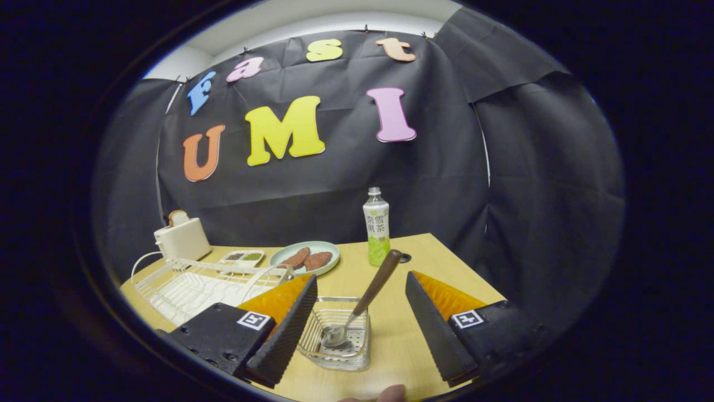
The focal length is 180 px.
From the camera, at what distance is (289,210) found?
2.309 ft

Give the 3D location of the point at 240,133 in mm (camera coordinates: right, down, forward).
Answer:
(-568, -381, 626)

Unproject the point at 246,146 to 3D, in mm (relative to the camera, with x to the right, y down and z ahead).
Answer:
(-520, -303, 645)

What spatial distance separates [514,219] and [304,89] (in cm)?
113.7

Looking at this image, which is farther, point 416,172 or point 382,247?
point 416,172

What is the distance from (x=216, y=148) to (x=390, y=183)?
0.860 meters

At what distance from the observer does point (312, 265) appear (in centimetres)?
42.7

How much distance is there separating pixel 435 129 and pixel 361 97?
1.201ft

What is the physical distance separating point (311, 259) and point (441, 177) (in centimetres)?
62.1

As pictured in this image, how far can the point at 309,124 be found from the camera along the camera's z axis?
0.666 meters

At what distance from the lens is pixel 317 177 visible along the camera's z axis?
0.697 meters

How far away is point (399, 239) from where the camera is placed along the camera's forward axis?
1.963 ft

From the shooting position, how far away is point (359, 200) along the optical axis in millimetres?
719

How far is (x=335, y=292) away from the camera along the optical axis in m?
0.322

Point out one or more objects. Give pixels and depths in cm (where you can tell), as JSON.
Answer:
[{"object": "wooden table", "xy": [401, 347]}, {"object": "small divided tray", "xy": [242, 258], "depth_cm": 48.9}, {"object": "white toaster", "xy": [182, 237]}, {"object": "drink bottle", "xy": [376, 226], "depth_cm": 40.8}, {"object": "small clear basket", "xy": [357, 359]}, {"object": "pale green plate", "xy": [307, 256], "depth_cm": 49.9}]

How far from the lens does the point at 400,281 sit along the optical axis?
33.8cm

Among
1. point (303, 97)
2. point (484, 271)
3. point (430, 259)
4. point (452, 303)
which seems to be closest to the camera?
point (452, 303)
